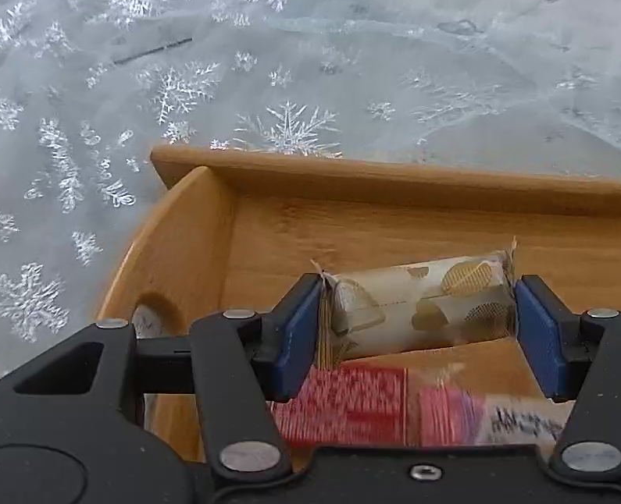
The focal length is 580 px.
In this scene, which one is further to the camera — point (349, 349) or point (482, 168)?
point (482, 168)

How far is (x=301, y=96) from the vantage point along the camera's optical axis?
12.82 inches

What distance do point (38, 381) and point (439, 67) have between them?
0.317 m

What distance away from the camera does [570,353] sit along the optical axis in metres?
0.095

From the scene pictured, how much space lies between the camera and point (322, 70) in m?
0.340

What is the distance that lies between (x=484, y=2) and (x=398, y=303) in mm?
361

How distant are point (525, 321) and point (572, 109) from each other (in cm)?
24.9

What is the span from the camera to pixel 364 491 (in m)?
0.061

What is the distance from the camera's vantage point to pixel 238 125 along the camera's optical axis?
1.014ft

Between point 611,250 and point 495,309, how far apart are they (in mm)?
140

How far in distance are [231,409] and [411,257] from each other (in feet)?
0.594

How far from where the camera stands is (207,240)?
0.792ft

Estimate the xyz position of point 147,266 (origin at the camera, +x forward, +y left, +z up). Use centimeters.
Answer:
(21.0, 6.0, -0.7)

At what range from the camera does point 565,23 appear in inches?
15.91

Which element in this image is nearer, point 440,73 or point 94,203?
point 94,203

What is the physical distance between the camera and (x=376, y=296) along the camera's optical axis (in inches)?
5.88

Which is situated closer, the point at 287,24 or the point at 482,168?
the point at 482,168

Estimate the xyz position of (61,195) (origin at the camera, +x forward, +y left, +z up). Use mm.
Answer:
(262, 121, 22)

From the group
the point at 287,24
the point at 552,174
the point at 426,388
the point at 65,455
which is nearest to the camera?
the point at 65,455

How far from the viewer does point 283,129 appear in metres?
0.308

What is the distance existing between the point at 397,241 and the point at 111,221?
12.9 centimetres

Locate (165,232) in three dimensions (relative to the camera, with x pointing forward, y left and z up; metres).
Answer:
(0.224, 0.056, 0.006)

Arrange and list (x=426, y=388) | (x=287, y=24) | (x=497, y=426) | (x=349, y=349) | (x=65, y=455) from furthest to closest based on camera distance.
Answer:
(x=287, y=24) → (x=426, y=388) → (x=497, y=426) → (x=349, y=349) → (x=65, y=455)
